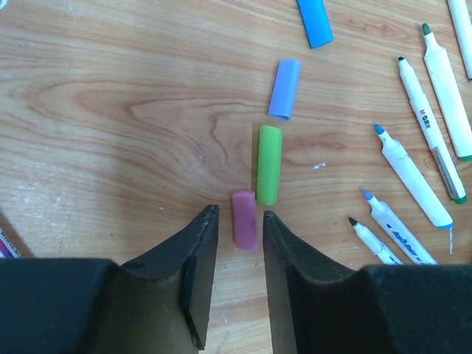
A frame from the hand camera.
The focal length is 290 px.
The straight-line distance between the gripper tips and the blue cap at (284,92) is 6.8cm.
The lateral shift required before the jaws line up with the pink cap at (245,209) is 0.3cm right.
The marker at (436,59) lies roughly 17.7cm from the fingertips.
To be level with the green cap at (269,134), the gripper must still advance 3.2cm.
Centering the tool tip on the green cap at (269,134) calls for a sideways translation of 1.5cm right.
